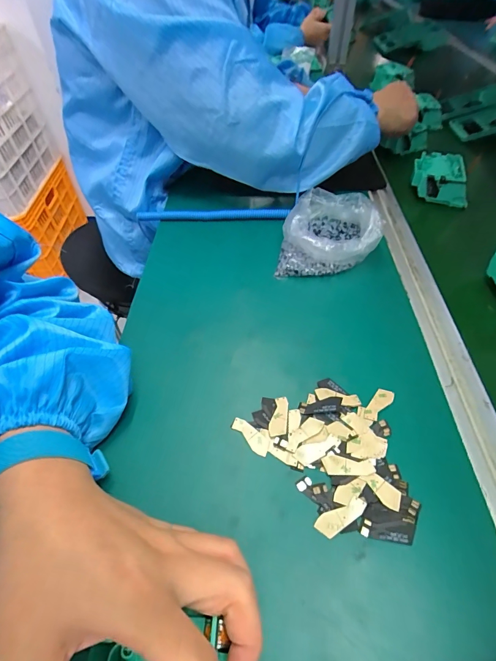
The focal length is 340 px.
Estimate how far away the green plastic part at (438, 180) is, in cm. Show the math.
Edge pixels: (410, 181), (466, 181)
Real size ≈ 8.3 cm
Size in pixels = 466 − 410 = 56 px
Distance from the camera = focal length × real size ÷ size in pixels = 340 × 8.3 ÷ 56 = 50.4 cm
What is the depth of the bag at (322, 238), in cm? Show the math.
Edge pixels: (282, 232), (383, 232)
Real size ≈ 12.2 cm
Size in pixels = 383 − 282 = 101 px
Distance from the camera = focal length × real size ÷ size in pixels = 340 × 12.2 ÷ 101 = 41.1 cm
